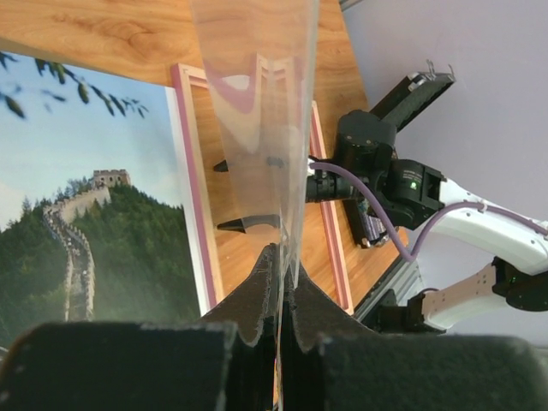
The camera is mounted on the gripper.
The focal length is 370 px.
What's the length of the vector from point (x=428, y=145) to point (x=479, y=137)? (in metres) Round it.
approx. 0.12 metres
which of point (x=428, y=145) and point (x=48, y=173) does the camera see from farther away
point (x=428, y=145)
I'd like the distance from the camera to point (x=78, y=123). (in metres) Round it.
approx. 0.41 metres
